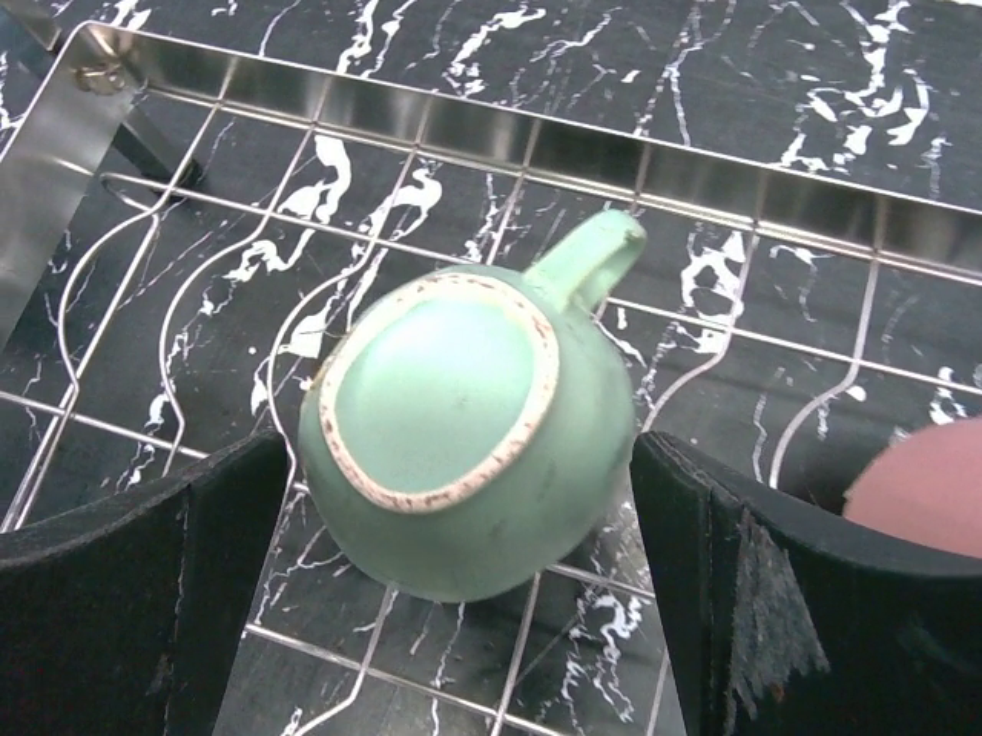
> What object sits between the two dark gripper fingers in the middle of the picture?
A green cup
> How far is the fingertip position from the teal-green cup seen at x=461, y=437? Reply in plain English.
The teal-green cup seen at x=461, y=437 is 0.032 m away.
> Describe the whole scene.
A pale green cup with a handle sits on a metal wire rack between two dark gripper fingers. Part of a pink object shows at the right edge. The rack stands on a black surface with white marble-like veins.
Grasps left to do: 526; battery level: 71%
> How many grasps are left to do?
526 grasps
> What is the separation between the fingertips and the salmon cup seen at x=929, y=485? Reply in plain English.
0.113 m.
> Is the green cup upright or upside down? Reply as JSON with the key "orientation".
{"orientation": "upside down"}
